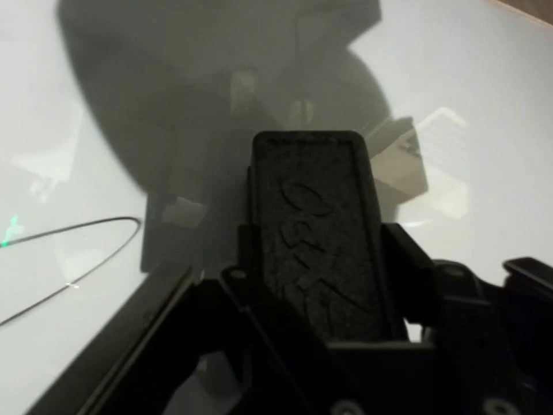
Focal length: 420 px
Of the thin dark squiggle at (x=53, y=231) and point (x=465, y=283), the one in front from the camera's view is point (x=465, y=283).
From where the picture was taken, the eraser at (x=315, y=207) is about 16 cm away.
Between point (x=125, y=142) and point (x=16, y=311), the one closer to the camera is point (x=16, y=311).
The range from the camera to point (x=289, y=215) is 16 cm.
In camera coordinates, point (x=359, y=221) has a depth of 16 cm.
